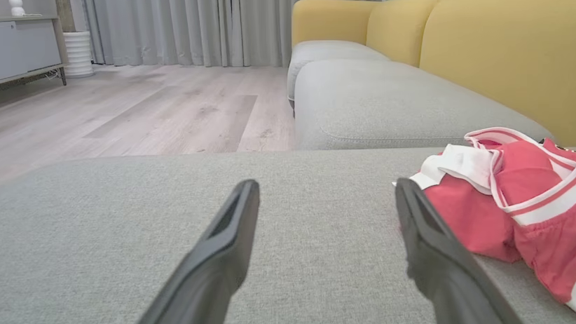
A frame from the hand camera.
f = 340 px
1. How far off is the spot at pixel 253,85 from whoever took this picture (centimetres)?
Approx. 277.1 cm.
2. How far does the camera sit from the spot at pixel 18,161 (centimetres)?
Approx. 142.8 cm.
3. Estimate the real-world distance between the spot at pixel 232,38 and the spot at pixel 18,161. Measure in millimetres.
Approx. 2603 mm.
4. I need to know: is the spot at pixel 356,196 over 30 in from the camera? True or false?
False.
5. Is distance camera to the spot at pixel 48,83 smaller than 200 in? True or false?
True.
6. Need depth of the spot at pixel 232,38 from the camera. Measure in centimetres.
Approx. 363.5 cm.
